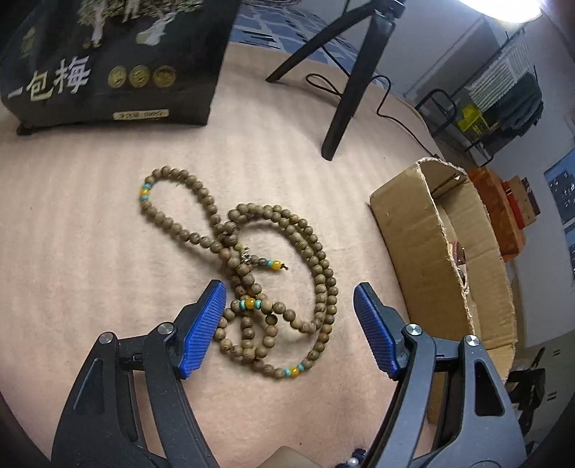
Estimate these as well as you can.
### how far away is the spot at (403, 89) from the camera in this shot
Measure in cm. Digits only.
150.4

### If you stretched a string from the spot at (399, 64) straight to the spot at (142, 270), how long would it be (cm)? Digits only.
200.7

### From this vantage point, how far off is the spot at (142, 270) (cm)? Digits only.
9.8

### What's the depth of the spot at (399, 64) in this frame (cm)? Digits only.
125.2

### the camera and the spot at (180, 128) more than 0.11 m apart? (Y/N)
Y

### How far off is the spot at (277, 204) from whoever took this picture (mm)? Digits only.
151

